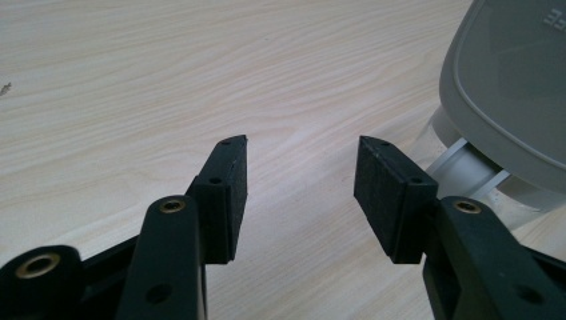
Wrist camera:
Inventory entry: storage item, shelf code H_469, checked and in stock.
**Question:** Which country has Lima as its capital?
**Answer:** Peru

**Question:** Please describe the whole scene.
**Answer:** Two black gripper fingers reach in from the bottom of the view over a pale surface with a wood grain pattern. At the right edge is part of a clear-sided container with a grey lid. The space between the fingers is empty.

**Question:** what is distance between the lid at (x=513, y=86) and point (x=475, y=52)
**Answer:** Approximately 17 millimetres.

**Question:** Could you estimate how far point (x=523, y=22) is from the camera?
**Answer:** Approximately 90 millimetres.

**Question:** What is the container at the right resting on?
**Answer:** The pale wood-grain surface

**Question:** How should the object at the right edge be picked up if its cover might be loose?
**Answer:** Hold it by its body, keeping it upright.

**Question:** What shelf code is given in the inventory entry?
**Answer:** H_469

